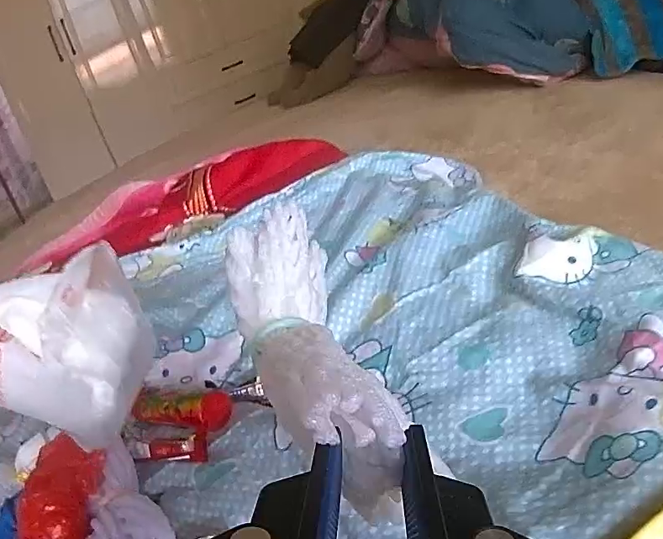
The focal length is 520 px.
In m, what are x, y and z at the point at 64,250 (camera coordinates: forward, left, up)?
(0.901, 0.516, 0.046)

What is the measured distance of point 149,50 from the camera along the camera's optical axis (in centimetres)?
247.2

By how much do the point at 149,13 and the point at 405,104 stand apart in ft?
6.581

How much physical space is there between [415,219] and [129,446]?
0.322m

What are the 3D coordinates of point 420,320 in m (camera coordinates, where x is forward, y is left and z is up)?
(0.359, -0.063, -0.036)

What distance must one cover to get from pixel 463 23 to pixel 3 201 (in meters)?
3.414

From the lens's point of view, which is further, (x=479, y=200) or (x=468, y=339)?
(x=479, y=200)

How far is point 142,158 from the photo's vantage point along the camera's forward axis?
167.8 cm

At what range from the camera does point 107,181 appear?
158.5 centimetres

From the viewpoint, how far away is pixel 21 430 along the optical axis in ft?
1.246

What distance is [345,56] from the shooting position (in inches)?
60.19

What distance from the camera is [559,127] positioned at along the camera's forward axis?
71.0 centimetres

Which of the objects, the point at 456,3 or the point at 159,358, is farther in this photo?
the point at 456,3

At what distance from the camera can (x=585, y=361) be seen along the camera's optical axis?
0.910 ft

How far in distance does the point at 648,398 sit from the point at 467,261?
0.651 ft

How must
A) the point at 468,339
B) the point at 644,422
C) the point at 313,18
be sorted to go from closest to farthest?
the point at 644,422 → the point at 468,339 → the point at 313,18

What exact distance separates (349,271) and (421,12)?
995mm

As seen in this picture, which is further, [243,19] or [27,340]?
[243,19]

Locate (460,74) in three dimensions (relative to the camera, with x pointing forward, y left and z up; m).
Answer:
(1.243, -0.325, 0.511)

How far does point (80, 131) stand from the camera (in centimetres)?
247.3

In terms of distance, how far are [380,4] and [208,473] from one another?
138.5cm

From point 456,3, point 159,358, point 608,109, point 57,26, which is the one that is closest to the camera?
point 159,358

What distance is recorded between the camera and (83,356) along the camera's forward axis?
15.8cm
